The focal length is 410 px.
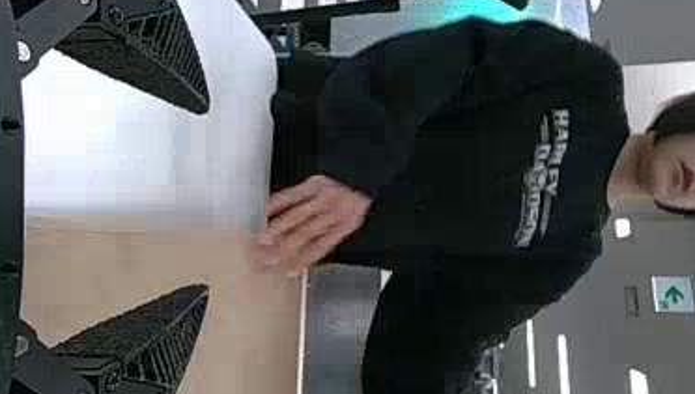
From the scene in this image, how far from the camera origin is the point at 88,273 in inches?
12.95

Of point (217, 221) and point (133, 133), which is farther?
point (217, 221)

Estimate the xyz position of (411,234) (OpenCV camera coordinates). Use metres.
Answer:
(0.110, 0.064, 0.689)

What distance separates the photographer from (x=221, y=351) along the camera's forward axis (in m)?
0.508

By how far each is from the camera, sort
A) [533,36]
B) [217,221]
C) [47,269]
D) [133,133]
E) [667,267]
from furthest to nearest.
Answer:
[667,267]
[533,36]
[217,221]
[133,133]
[47,269]

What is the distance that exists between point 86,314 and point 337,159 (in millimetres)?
338

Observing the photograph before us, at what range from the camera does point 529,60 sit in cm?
62.4

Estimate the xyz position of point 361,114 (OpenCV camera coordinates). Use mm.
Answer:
(20, -114, 562)

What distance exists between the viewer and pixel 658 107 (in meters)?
1.932

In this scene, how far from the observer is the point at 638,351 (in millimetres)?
3402

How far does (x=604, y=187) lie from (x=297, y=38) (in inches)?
90.76

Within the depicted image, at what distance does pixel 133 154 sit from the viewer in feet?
1.251

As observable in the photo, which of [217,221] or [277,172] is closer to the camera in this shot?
[217,221]

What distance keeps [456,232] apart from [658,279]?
2.715m

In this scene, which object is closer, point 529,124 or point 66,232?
point 66,232

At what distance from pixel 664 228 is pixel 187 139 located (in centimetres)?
362.2

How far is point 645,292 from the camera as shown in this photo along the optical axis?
3265mm

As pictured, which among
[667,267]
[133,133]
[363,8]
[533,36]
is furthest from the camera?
[667,267]

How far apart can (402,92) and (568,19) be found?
7.140 ft

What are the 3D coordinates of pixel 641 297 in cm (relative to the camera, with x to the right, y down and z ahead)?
(252.0, 86.6, 333.9)

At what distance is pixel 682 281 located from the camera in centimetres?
253.8

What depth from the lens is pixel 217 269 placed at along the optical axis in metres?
0.504

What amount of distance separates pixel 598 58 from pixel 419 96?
0.311m
